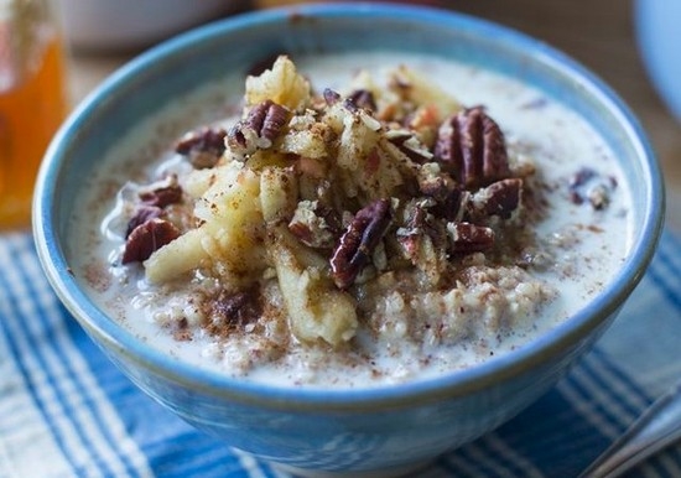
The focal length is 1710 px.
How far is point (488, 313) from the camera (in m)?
0.375
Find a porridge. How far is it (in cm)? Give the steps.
Location: (355, 222)
Edge pixels: (78, 247), (628, 202)
Size in pixels = √((628 − 78)² + (247 − 202)²) = 552 px
Real size ≈ 12.5 cm
Depth = focal length × real size / size in pixels = 1710 × 12.5 / 552 = 38.7 cm
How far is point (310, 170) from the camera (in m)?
0.386
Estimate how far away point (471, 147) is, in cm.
40.8
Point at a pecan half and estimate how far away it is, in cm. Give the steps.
Location: (359, 242)
Edge pixels: (336, 284), (385, 199)
Size in pixels = √((385 − 336)² + (284 − 199)²) = 98 px
Real size ≈ 2.2 cm
Depth = focal length × real size / size in pixels = 1710 × 2.2 / 98 = 38.4 cm
